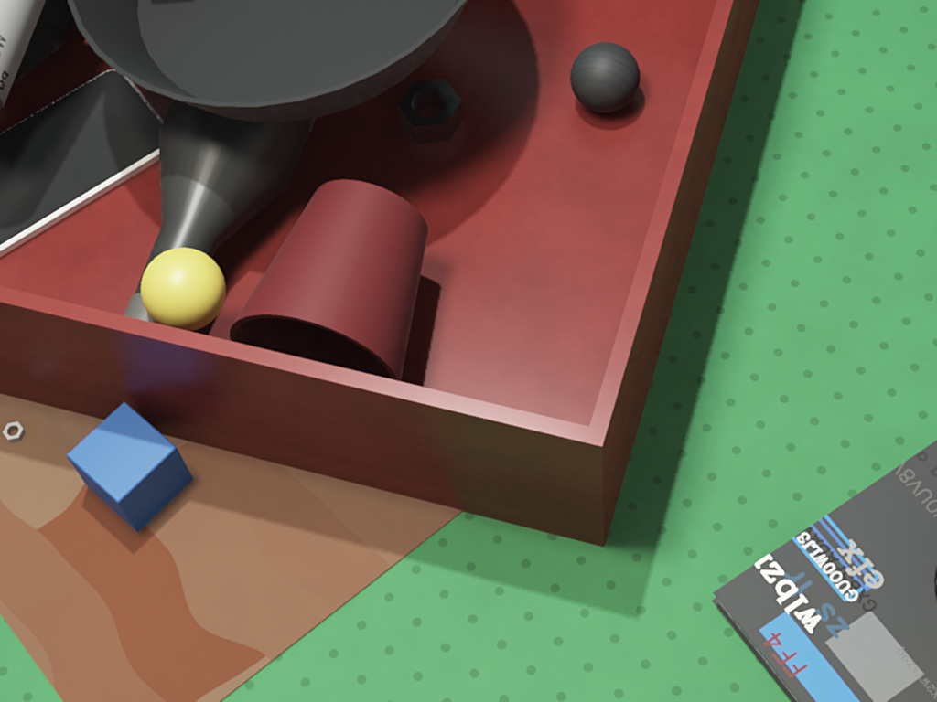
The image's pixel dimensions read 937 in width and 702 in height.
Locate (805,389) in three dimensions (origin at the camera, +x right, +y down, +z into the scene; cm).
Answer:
(17.7, 2.0, 89.0)

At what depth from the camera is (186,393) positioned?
844mm

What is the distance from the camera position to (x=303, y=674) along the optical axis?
0.838 meters

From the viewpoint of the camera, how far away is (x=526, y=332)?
91.6 centimetres

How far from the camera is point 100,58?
40.52 inches

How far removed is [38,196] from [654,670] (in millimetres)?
442

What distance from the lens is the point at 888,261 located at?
36.34 inches

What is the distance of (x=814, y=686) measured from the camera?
803 millimetres

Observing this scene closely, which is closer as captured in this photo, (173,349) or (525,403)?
(173,349)

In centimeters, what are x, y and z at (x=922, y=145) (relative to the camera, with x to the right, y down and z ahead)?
(25.6, -11.6, 95.7)

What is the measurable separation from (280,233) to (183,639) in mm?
240

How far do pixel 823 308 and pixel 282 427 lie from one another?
0.976ft

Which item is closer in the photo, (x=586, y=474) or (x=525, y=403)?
(x=586, y=474)

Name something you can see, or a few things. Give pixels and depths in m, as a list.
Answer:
- cup (341,282): 0.840 m
- cube (130,466): 0.853 m

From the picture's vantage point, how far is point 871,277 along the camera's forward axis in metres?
0.919

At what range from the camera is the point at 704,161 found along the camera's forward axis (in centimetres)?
90.7

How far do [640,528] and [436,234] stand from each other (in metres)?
0.208

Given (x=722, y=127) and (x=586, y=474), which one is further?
(x=722, y=127)
